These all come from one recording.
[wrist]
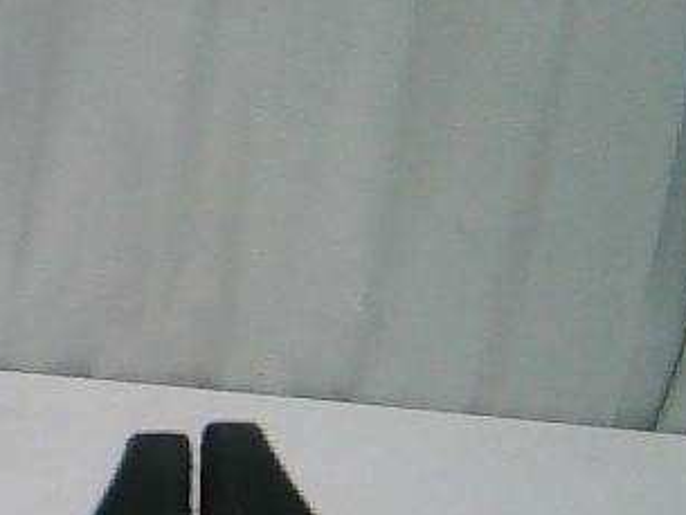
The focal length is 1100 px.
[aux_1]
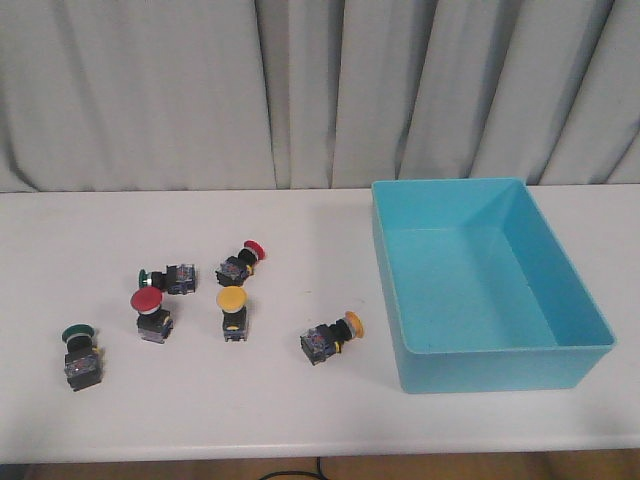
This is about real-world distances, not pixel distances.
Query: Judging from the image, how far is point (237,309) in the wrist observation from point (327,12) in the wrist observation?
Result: 0.193 m.
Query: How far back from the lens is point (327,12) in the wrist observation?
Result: 0.619 m.
